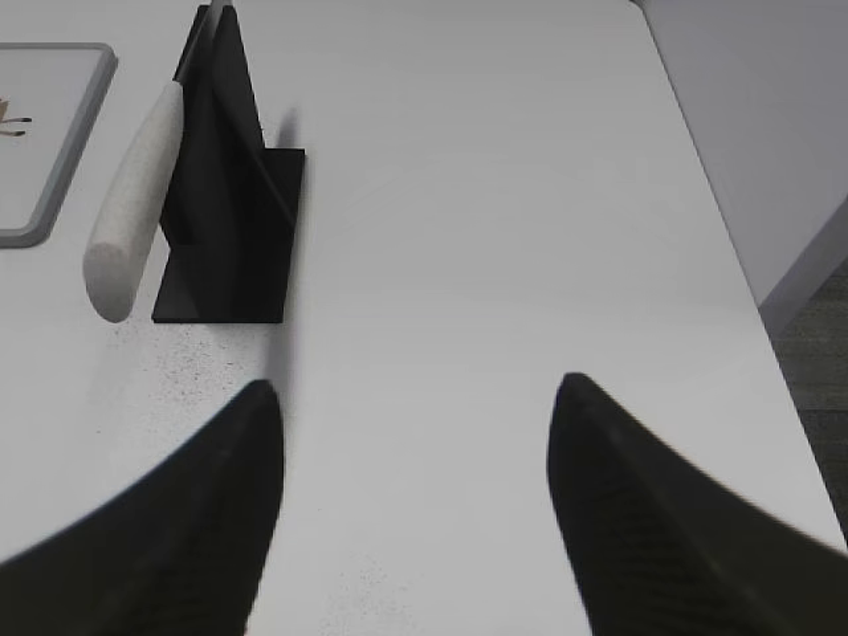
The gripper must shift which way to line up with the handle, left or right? left
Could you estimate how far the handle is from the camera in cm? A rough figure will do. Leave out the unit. 25
